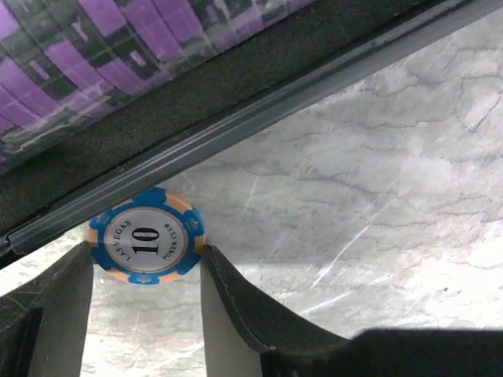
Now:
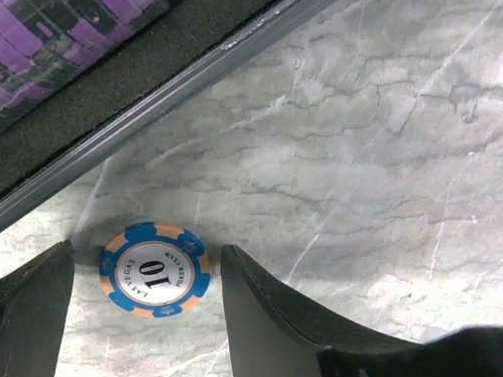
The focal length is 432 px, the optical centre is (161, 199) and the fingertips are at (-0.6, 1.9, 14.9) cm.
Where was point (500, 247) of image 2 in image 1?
out of view
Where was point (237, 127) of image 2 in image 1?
[308, 111]
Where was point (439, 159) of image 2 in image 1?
out of view
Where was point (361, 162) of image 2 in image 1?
[428, 156]
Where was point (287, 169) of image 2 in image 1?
[351, 158]
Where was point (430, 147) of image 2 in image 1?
[501, 146]
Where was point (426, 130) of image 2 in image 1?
[502, 128]
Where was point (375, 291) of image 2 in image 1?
[413, 283]
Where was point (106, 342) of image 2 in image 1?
[136, 316]
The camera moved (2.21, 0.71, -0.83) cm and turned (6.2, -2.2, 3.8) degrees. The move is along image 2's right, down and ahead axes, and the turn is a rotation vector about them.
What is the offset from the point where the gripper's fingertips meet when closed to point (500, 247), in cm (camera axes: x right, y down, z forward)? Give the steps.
Same point in image 1: out of view, so can't triangulate
Estimated depth: about 15.0 cm
Right of the camera = (x - centre x) * depth / focal length = (500 - 161) * 15.0 / 432 = 11.8 cm
Down from the camera = (y - centre y) * depth / focal length = (247 - 199) * 15.0 / 432 = 1.7 cm
Offset = (right, down, depth) - fingertips = (11.8, 1.7, 15.0) - (-0.6, 1.9, 14.9) = (12.4, -0.2, 0.1) cm
Would the fingertips close on that exact spot? no
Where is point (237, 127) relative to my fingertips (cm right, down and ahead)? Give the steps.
Same point in image 1: (308, 111)
Lens distortion: small
With the camera's turn undone = (308, 111) rotated by (-6.2, 2.2, -3.8) degrees = (319, 148)
Parallax in x = 319 - 237 = 82 px
Pixels from centre = 319 - 161 = 158 px
Depth = (focal length * move right - pixels from centre * move ahead) / parallax = (432 * 2.21 - 158 * (-0.83)) / 82 = (954.72 - (-131.14)) / 82 = 1085.86 / 82 = 13.2 cm
Right of the camera = (x - centre x) * depth / focal length = (237 - 161) * 13.2 / 432 = 2.3 cm
Down from the camera = (y - centre y) * depth / focal length = (127 - 199) * 13.2 / 432 = -2.2 cm
Offset = (right, down, depth) - fingertips = (2.3, -2.2, 13.2) - (-0.6, 1.9, 14.9) = (2.9, -4.1, -1.7) cm
Would the fingertips close on that exact spot? no
